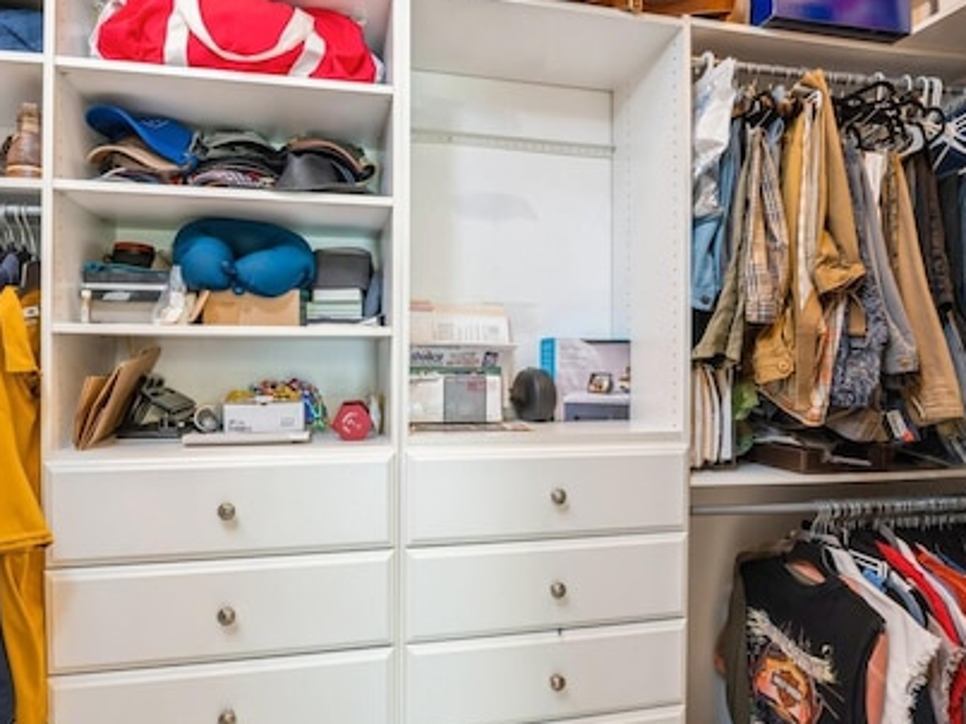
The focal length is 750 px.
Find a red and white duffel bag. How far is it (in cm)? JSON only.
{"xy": [231, 34], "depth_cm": 135.9}
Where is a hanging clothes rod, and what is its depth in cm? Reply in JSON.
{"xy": [856, 507], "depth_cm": 169.1}
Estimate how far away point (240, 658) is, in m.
1.297
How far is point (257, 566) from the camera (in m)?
1.297
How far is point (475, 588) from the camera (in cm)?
136.9
